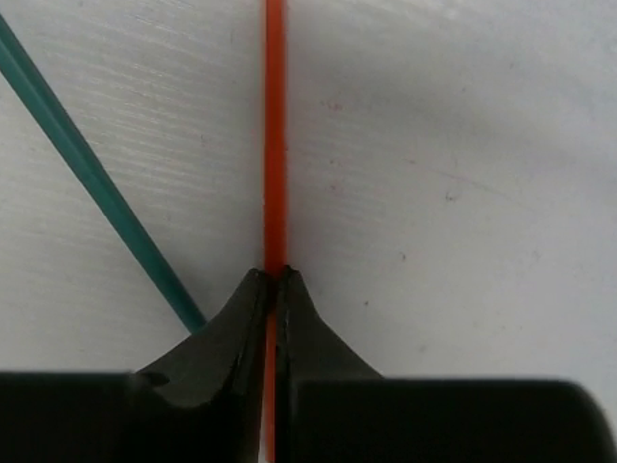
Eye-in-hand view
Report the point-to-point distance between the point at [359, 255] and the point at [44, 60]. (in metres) about 0.093 meters
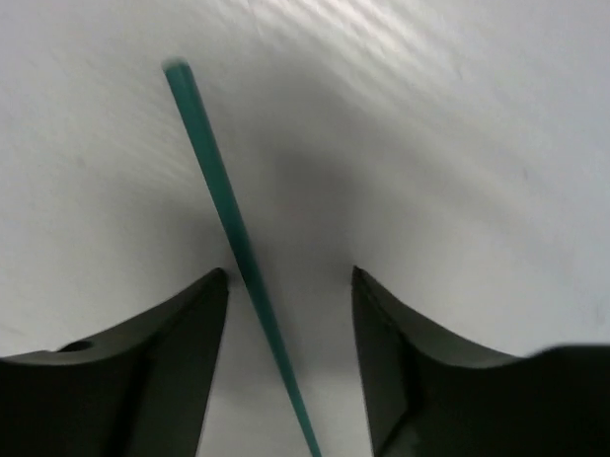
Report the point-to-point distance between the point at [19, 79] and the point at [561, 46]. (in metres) about 0.169 meters
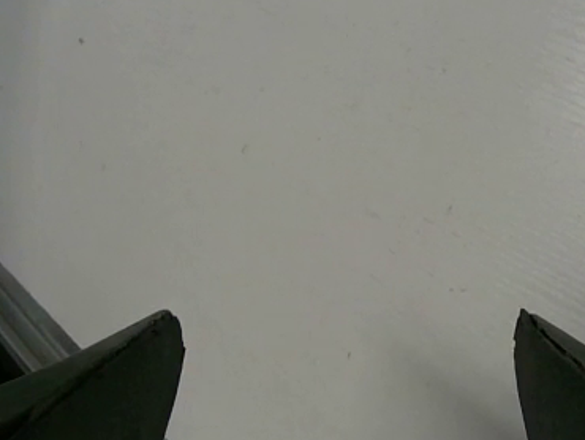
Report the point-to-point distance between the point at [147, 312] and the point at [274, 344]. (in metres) about 0.117 meters
